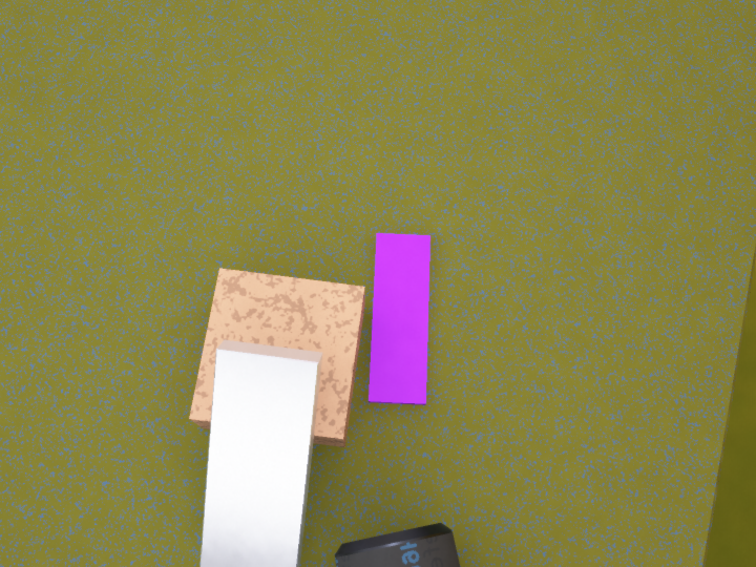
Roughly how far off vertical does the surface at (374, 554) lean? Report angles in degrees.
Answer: 69
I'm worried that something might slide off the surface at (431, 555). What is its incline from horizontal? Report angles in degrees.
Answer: 31
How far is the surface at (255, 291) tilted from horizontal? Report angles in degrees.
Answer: 0
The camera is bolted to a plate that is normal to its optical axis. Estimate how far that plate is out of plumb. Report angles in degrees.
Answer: 72
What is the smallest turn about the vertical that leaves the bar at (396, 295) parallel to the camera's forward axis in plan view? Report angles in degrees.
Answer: 0
